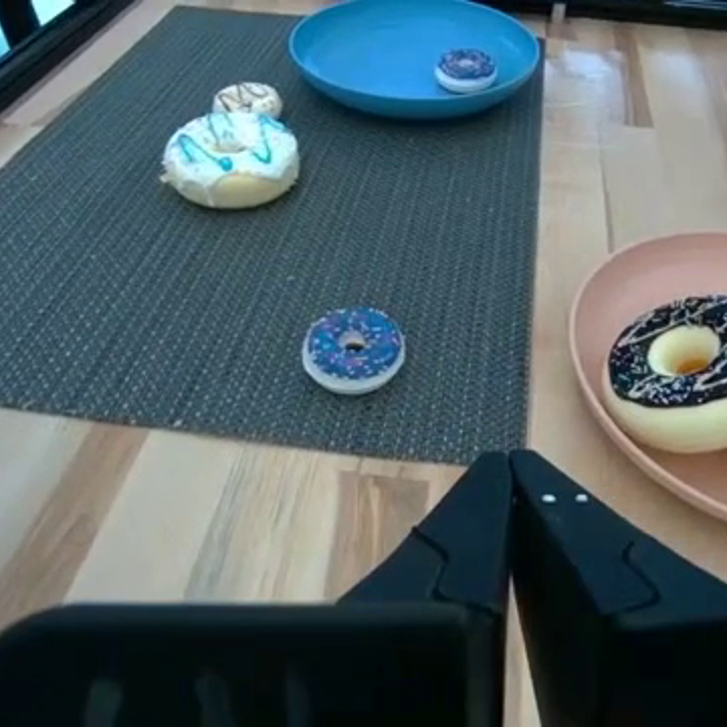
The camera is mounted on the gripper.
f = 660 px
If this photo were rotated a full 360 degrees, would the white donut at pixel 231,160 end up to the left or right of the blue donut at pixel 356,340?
left
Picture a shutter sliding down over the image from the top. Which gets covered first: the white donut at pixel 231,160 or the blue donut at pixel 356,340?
the white donut
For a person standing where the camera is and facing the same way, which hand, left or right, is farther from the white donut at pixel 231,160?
right
